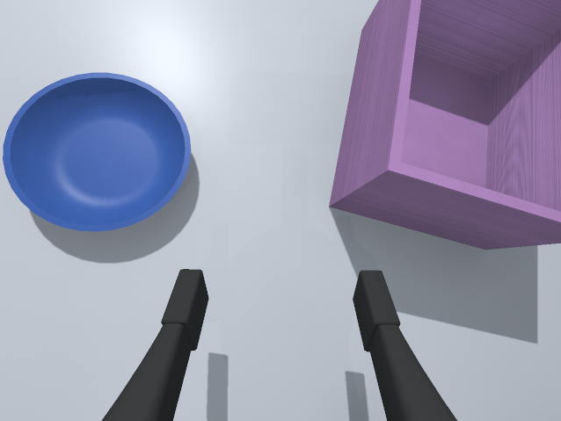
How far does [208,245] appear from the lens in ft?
0.528

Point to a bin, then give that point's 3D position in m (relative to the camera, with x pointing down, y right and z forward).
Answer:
[457, 121], at (-0.064, 0.129, 0.210)

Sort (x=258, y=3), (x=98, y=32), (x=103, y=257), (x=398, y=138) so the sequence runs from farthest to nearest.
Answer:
(x=258, y=3) → (x=98, y=32) → (x=103, y=257) → (x=398, y=138)

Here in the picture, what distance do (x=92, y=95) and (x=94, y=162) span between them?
0.036 meters

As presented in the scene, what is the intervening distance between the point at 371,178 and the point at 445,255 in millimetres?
100

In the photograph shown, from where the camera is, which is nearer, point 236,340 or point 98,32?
point 236,340

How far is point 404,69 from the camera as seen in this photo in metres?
0.128

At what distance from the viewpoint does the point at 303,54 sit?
0.200m

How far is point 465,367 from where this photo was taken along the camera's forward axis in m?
0.175

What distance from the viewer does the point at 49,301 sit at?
14.1 cm

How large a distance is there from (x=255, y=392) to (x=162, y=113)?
0.157m

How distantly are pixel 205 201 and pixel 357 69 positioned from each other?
0.136 metres

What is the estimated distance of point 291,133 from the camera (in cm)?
18.6

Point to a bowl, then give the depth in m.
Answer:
[97,152], 0.156 m

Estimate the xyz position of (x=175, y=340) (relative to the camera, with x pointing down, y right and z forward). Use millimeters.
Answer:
(40, -33, 90)

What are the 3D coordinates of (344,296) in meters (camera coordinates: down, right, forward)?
(0.051, 0.037, 0.170)

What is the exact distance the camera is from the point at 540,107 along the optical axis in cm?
17.8

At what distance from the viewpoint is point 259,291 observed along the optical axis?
16.1 centimetres

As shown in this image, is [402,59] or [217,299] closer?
[402,59]
